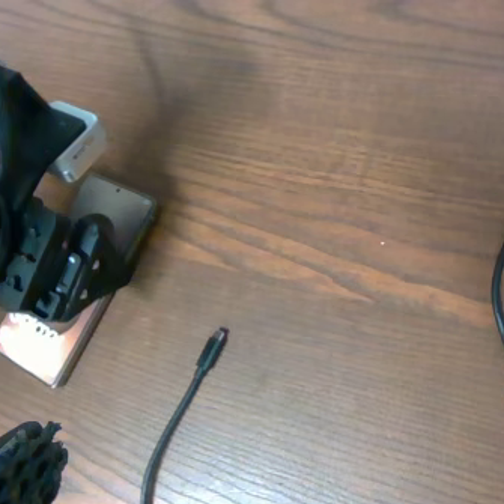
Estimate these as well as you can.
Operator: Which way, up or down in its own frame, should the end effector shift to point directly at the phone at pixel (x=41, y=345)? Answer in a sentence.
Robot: In the tool frame, pointing straight at the phone at pixel (x=41, y=345) requires the gripper to move down.
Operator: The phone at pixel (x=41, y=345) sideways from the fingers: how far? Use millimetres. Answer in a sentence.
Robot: The TCP must translate sideways to align with the phone at pixel (x=41, y=345), by 182 millimetres left.
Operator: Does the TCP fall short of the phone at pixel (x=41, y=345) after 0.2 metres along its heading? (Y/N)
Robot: Y
